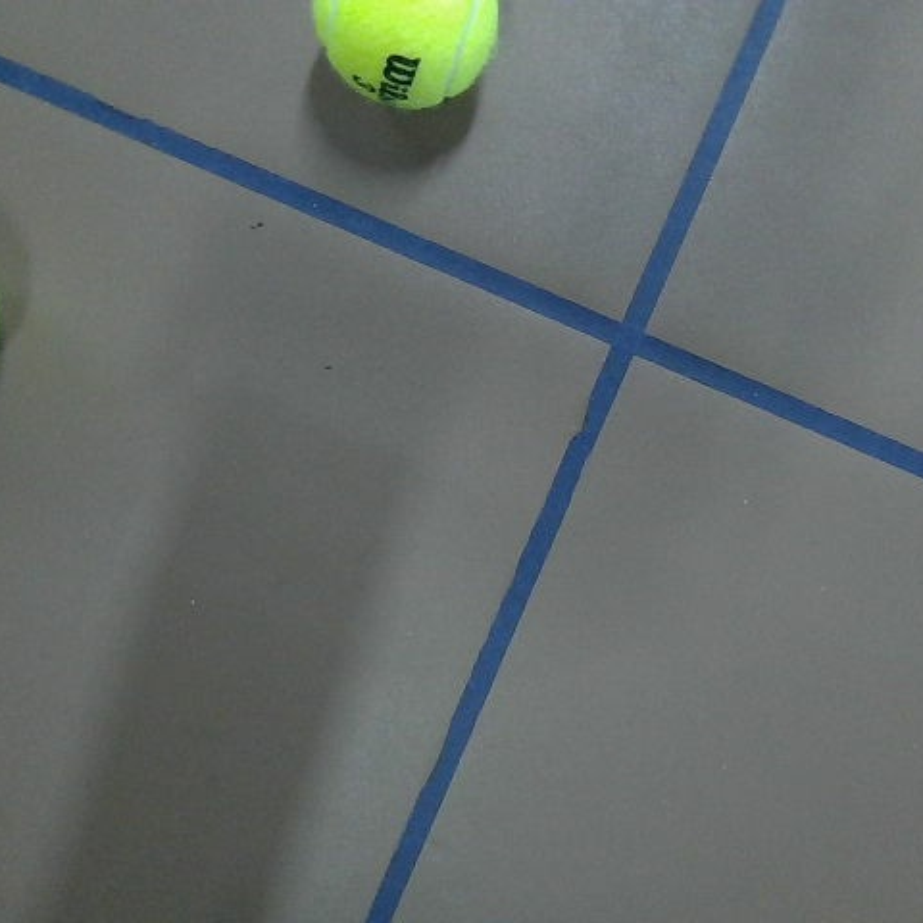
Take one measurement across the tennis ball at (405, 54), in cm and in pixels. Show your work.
Physical span ≈ 5.9 cm
Edge pixels: (327, 54), (489, 54)
Apparent span = 489 - 327 = 162 px
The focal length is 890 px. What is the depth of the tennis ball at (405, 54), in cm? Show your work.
Distance from the camera = focal length × physical span / apparent span = 890 × 5.9 / 162 = 32.4 cm
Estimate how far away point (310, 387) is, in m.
0.368
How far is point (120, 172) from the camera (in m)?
0.366
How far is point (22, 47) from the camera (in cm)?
36.4
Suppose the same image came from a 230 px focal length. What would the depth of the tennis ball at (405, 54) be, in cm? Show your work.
Distance from the camera = focal length × physical span / apparent span = 230 × 5.9 / 162 = 8.4 cm
